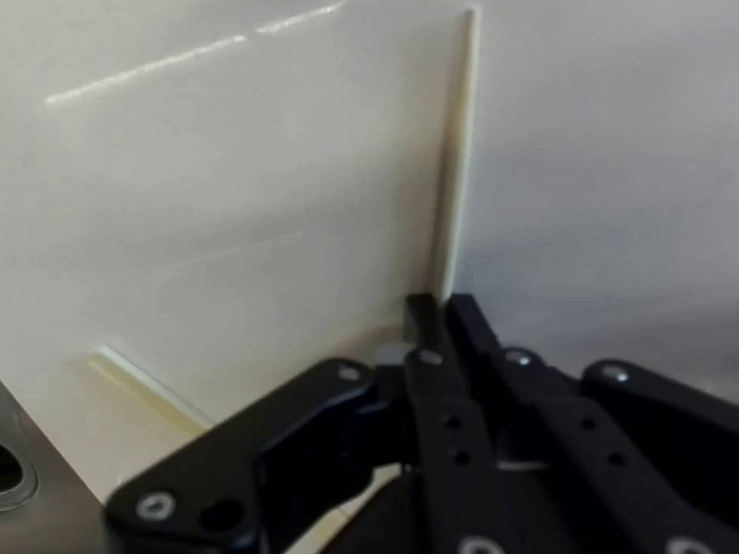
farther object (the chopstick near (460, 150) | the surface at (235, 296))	the surface at (235, 296)
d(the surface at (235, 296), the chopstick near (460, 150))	7.6 cm
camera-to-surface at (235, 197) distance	15.3 cm
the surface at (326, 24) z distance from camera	13.0 cm
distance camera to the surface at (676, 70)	13.7 cm
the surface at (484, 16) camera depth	13.0 cm
